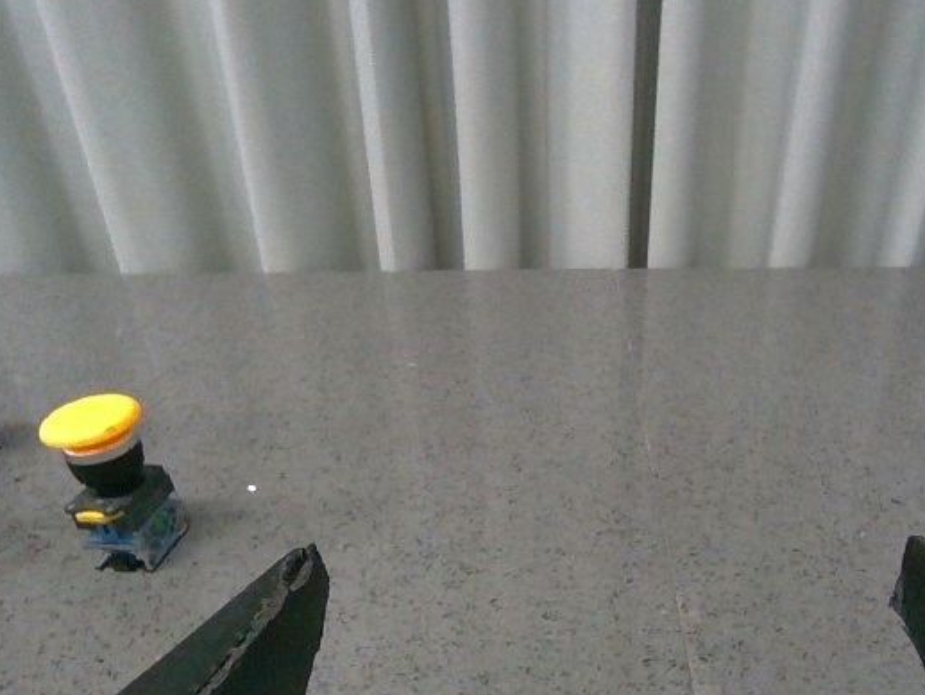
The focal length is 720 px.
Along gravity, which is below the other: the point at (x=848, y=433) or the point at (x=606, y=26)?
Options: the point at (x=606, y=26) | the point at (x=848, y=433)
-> the point at (x=848, y=433)
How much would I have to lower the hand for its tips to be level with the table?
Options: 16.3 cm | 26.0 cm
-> 16.3 cm
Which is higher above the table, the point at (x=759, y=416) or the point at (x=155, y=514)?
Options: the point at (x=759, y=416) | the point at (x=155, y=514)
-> the point at (x=155, y=514)
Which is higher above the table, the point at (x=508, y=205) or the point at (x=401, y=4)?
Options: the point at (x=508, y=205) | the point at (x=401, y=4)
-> the point at (x=401, y=4)
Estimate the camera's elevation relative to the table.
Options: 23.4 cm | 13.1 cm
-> 23.4 cm
